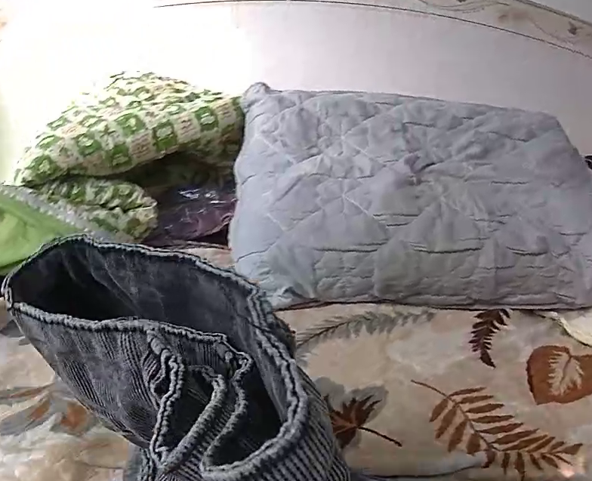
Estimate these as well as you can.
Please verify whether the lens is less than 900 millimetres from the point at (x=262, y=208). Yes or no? Yes.
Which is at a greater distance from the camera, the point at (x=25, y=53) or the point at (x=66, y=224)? The point at (x=25, y=53).
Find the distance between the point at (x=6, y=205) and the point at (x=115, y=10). 602 millimetres.
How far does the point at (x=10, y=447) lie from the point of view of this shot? 315 millimetres.
